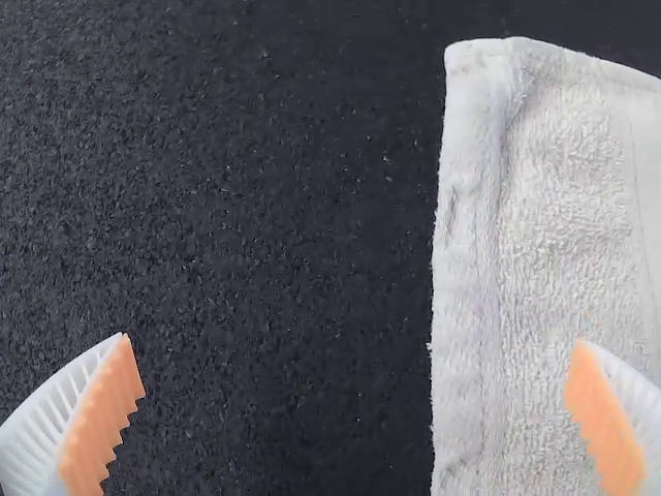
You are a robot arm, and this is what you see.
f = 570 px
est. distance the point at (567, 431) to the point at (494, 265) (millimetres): 50
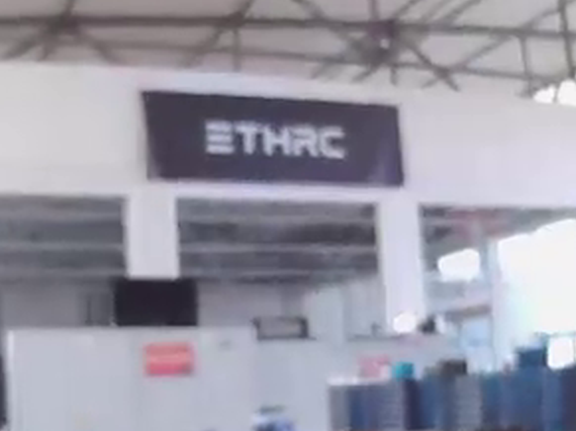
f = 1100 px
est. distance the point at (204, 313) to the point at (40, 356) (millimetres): 1035
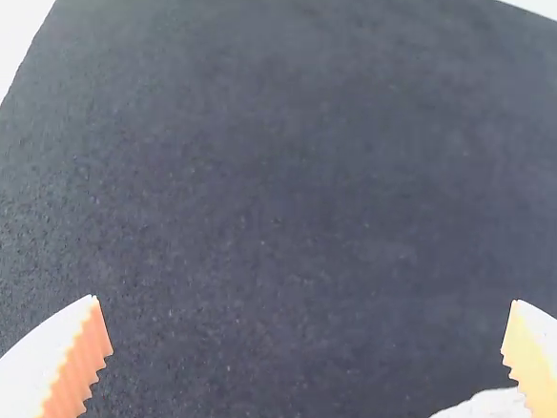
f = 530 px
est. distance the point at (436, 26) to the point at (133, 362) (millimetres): 514
